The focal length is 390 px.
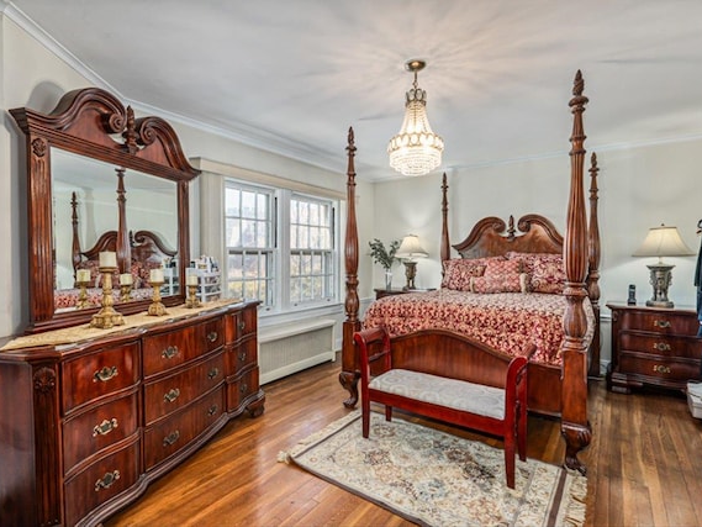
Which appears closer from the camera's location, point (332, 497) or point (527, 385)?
point (332, 497)

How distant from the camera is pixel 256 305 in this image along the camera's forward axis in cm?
319

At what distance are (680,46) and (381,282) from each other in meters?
4.24

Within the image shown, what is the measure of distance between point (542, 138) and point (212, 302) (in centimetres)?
354

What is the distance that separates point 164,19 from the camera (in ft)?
6.37

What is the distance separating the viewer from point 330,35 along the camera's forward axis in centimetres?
212

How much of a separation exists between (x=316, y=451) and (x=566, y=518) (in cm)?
142

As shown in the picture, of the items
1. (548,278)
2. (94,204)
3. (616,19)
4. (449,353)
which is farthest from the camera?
(548,278)

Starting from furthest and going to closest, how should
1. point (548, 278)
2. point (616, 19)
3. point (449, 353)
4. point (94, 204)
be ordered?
point (548, 278)
point (449, 353)
point (94, 204)
point (616, 19)

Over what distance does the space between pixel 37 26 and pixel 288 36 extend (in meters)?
1.28

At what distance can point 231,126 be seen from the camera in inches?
139

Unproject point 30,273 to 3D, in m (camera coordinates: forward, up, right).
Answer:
(1.96, -0.05, -1.64)

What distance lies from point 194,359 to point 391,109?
2406 mm

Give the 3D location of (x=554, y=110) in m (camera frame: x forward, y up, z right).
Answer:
(3.27, 1.25, 1.66)

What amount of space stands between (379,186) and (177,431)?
449 cm

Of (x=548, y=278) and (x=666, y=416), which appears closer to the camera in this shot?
(x=666, y=416)

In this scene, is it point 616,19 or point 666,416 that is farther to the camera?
point 666,416

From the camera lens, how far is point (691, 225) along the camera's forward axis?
401 cm

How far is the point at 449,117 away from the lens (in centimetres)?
343

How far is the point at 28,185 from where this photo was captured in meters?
1.96

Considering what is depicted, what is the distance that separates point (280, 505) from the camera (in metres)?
2.04

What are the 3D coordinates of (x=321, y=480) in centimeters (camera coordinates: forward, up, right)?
(226, -125, -17)

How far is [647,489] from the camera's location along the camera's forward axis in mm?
2187
